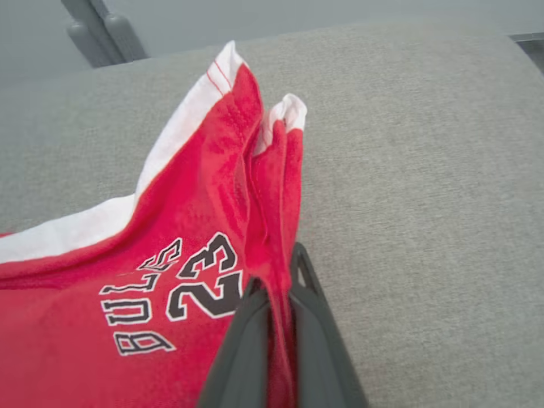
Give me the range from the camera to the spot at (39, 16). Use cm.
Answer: 47.9 centimetres.
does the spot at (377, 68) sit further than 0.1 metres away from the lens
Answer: Yes.
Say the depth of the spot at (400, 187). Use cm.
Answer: 18.1 centimetres.
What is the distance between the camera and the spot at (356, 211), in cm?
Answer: 17.6 centimetres.
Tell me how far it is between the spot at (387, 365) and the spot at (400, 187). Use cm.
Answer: 10.4 centimetres.
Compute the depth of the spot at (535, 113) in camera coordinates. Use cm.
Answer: 20.6 centimetres.
